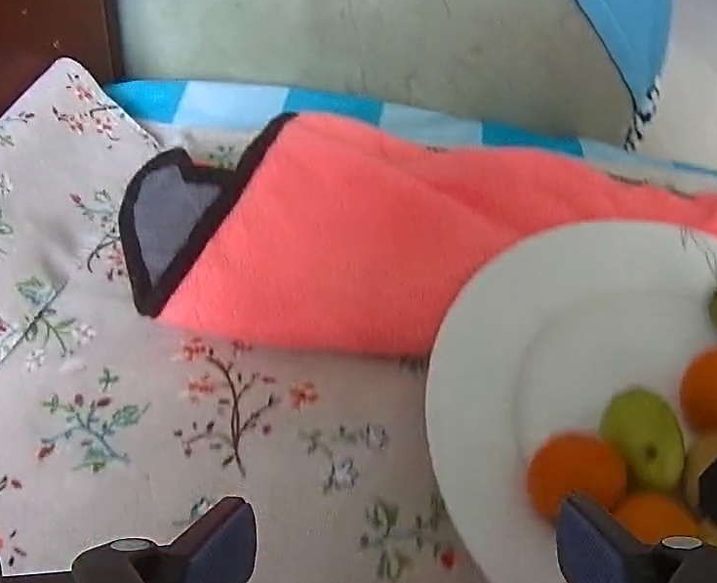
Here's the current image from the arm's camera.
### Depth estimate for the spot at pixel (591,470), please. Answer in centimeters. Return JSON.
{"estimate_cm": 20.4}

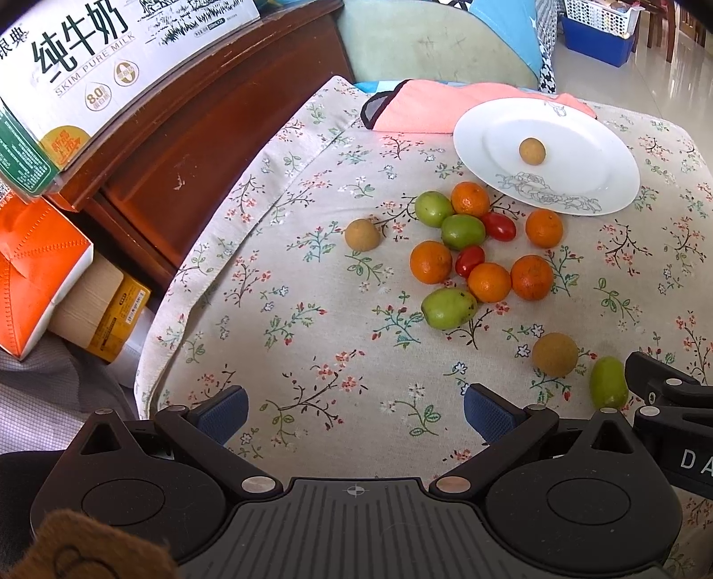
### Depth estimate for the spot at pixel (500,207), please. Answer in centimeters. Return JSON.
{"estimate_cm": 26.5}

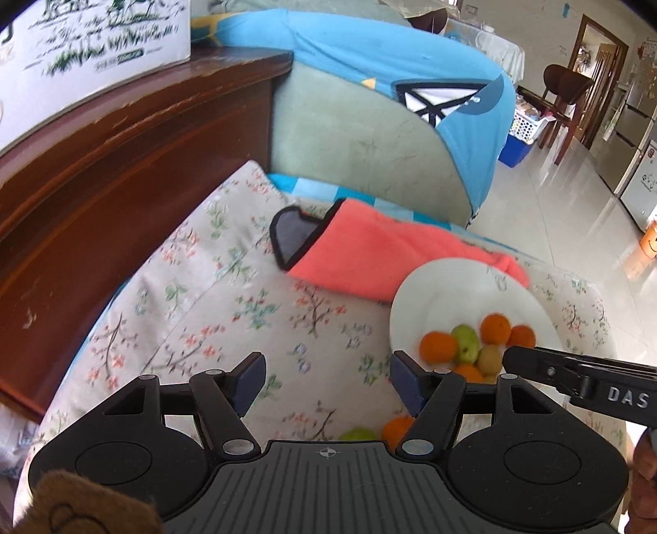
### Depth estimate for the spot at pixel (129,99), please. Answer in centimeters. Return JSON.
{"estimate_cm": 15.5}

